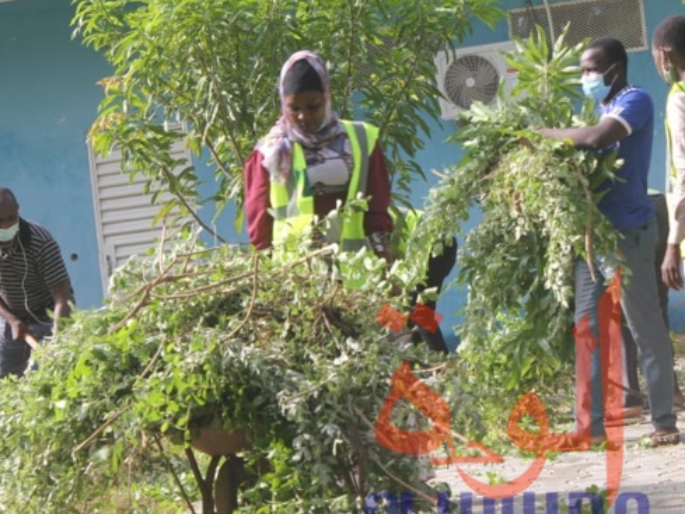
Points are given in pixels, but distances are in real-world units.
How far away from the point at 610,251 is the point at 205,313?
83.5 inches

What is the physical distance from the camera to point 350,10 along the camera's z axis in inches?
274

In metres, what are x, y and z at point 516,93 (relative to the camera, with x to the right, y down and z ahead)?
(0.77, -0.72, 6.54)

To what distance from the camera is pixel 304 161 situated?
570 cm

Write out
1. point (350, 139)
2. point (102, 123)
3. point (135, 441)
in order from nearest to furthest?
1. point (135, 441)
2. point (350, 139)
3. point (102, 123)

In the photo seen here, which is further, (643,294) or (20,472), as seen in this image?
(643,294)

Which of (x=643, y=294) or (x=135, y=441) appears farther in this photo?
(x=643, y=294)

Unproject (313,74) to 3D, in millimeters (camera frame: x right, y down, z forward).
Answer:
(-113, -699, 5671)

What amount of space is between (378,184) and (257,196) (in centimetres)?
49

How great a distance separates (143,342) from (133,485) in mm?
537

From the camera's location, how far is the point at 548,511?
18.1 ft

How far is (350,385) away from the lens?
15.5ft

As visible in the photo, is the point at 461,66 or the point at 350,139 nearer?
the point at 350,139

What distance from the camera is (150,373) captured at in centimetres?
490

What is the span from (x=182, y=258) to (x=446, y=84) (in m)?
7.62

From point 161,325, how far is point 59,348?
39 centimetres

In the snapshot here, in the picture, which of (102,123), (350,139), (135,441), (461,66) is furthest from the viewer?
(461,66)

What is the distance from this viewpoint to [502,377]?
7240mm

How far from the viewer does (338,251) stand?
16.7 feet

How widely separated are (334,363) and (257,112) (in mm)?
2449

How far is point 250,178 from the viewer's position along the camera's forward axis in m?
5.81

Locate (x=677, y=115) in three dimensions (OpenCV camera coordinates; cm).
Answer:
(132, -56, 586)

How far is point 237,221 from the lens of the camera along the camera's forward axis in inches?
282
